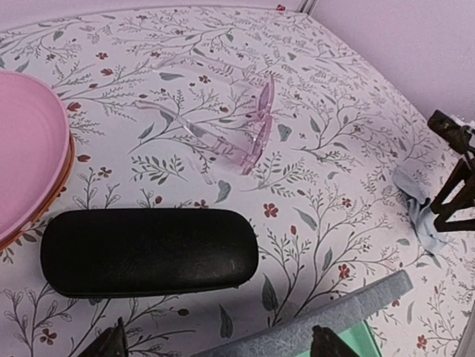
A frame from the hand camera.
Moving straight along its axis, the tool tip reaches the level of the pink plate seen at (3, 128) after 16.8 cm.
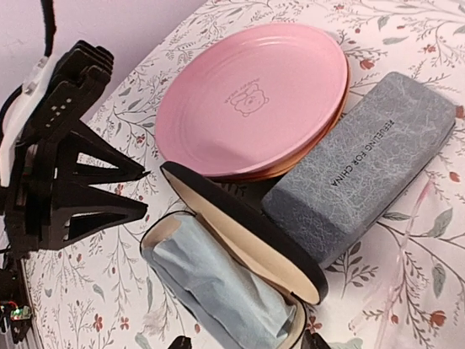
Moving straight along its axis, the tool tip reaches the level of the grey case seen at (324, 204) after 10.0 cm.
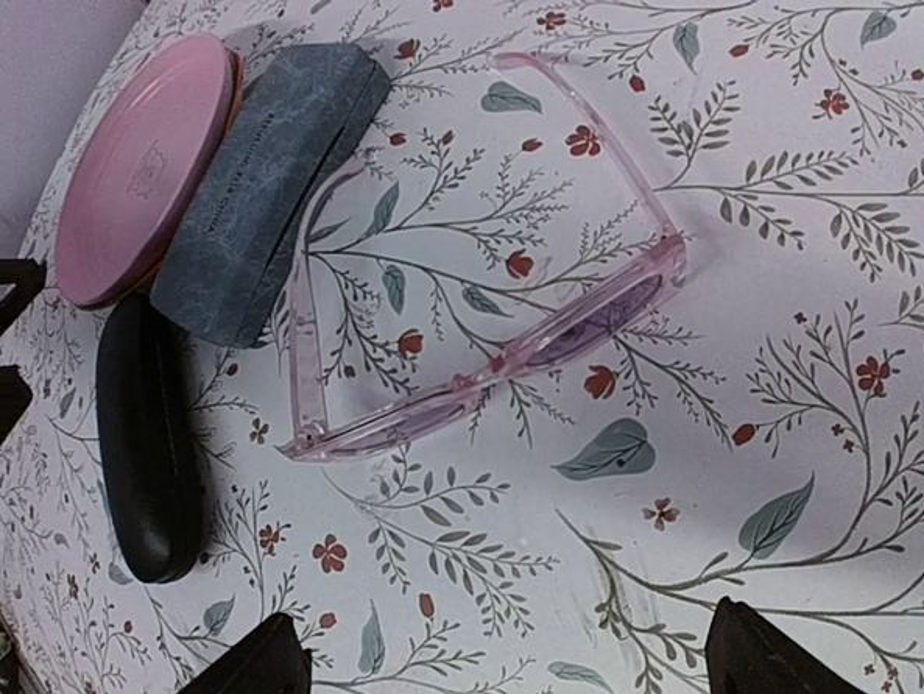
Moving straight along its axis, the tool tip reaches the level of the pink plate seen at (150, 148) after 27.5 cm.
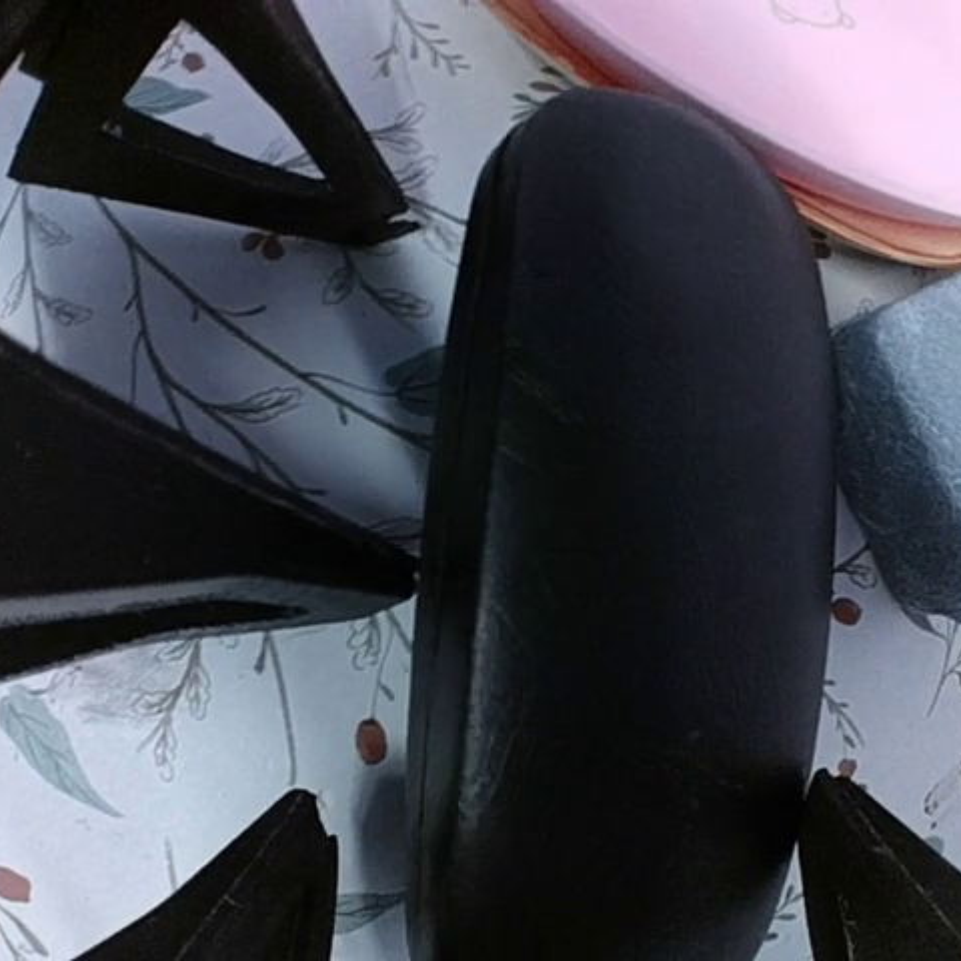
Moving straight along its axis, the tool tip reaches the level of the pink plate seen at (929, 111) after 12.2 cm.
